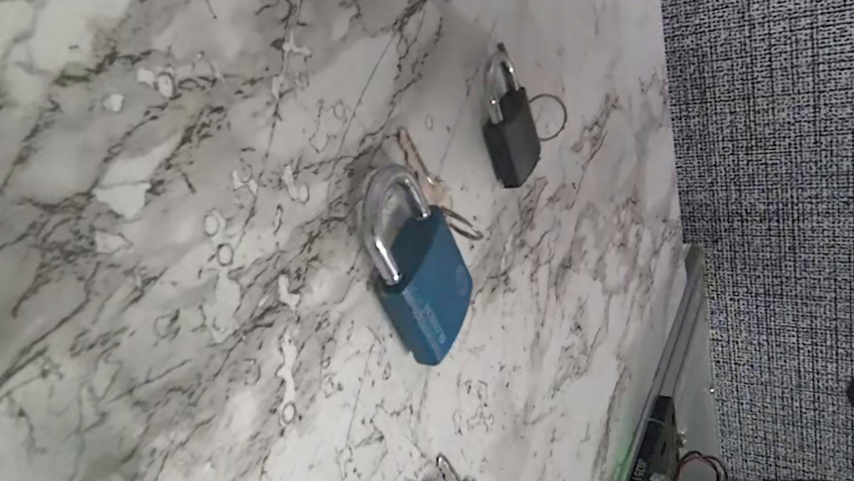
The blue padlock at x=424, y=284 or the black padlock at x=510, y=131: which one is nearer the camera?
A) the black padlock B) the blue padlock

B

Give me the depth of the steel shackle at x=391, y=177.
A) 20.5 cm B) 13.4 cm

A

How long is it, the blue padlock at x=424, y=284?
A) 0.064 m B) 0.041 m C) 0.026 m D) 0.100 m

A

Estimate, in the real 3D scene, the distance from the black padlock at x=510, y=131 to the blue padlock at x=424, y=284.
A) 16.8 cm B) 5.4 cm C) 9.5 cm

C

